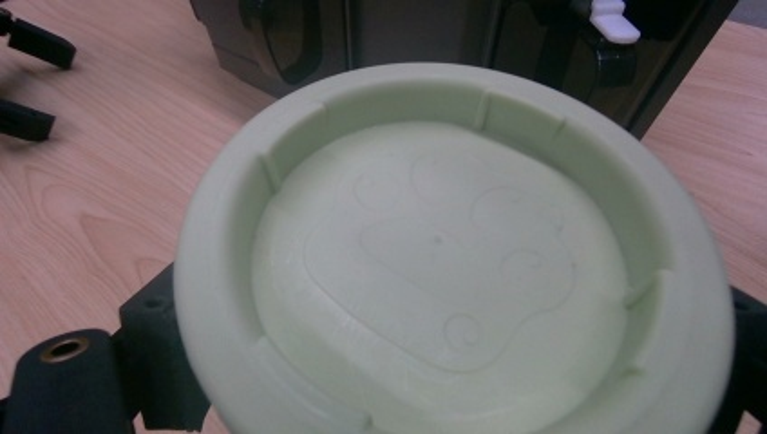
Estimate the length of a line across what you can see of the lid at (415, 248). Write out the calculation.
Actual size ≈ 9.2 cm
Opposite edges: (179, 248), (715, 248)
Size in the image = 715 - 179 = 536 px
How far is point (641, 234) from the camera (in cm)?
7.6
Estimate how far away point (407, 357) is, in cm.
6.7
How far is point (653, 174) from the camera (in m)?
0.079
